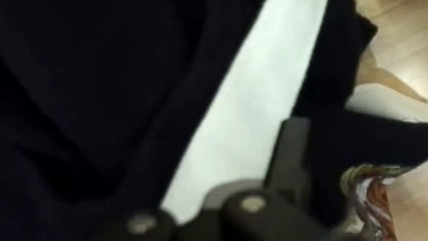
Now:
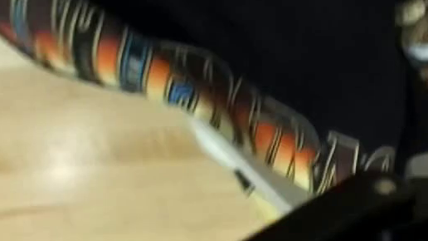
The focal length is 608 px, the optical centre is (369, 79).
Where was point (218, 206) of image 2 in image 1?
out of view
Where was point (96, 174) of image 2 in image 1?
out of view
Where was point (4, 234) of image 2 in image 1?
out of view
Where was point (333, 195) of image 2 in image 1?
on the gripper
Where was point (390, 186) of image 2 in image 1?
on the gripper
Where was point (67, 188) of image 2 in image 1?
out of view
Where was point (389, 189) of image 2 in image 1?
on the gripper
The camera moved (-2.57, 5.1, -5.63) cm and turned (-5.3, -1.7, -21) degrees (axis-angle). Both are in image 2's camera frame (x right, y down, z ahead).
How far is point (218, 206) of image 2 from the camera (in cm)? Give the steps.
Match in image 1: out of view, so can't triangulate
Depth ≈ 41.5 cm
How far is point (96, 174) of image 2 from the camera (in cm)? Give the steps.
Match in image 1: out of view, so can't triangulate
Depth ≈ 40.2 cm
